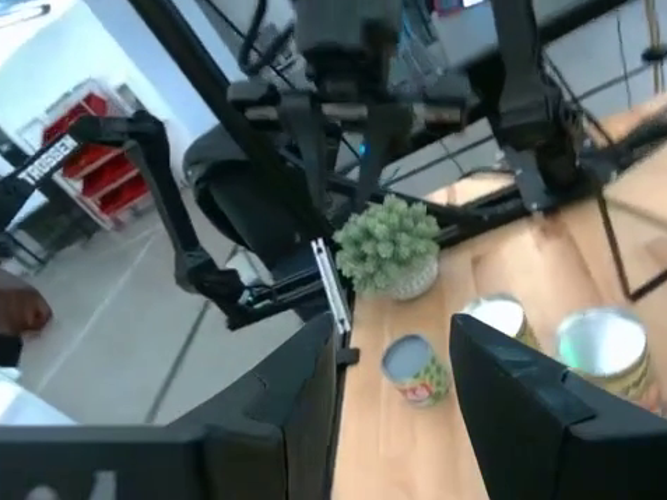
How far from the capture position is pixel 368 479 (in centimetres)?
48.8

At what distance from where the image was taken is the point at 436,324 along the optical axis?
0.602 metres

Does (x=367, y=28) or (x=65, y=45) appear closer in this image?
(x=367, y=28)

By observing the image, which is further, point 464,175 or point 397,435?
point 464,175

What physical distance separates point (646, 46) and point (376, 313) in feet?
3.635

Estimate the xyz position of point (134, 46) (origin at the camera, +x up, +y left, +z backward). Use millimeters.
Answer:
(1857, 1805, -4217)

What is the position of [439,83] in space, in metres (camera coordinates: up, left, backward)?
(0.120, -0.077, -0.321)

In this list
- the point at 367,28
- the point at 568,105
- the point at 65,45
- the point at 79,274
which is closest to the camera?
the point at 367,28

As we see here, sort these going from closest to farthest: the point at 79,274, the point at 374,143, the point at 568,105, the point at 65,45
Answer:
the point at 374,143 < the point at 568,105 < the point at 65,45 < the point at 79,274

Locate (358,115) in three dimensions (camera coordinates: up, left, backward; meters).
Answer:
(0.101, -0.019, -0.341)

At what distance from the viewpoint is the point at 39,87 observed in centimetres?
419.9

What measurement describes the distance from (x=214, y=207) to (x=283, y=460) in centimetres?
181.0

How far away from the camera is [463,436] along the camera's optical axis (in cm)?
46.3

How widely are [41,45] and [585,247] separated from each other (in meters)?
4.915

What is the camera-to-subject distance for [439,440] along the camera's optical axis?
1.555 ft

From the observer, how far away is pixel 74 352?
371.3cm

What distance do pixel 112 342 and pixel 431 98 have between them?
3.663 meters

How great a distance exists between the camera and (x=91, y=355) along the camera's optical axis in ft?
11.458

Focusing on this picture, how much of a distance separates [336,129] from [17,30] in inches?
192.22

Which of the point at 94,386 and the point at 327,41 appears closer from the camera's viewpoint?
the point at 327,41

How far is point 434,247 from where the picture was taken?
0.607m

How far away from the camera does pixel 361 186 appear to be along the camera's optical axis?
340 mm

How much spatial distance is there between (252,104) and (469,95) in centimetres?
16.5
